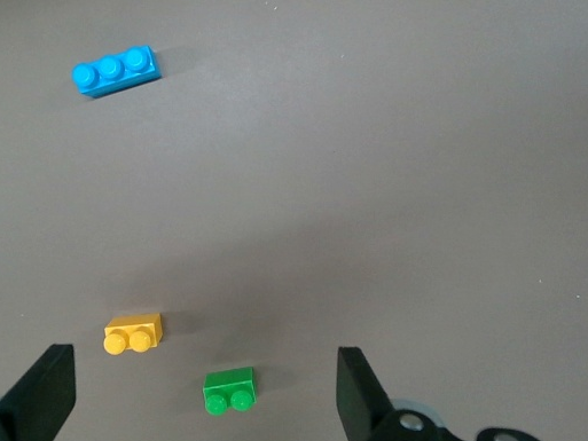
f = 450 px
Suppose the blue three-stud brick located at 132,68 is pushed on its left side, camera view. Does it slide toward the green two-stud brick located at 228,388?
=> Yes.
Which way, right or left, should the view swing so the shot moves off the green two-stud brick located at 228,388 and onto the small orange-yellow plastic block located at 136,332?
=> Left.
Panning which way, right or left, would be a mistake if you want the blue three-stud brick located at 132,68 centred in the shot?
=> Right.
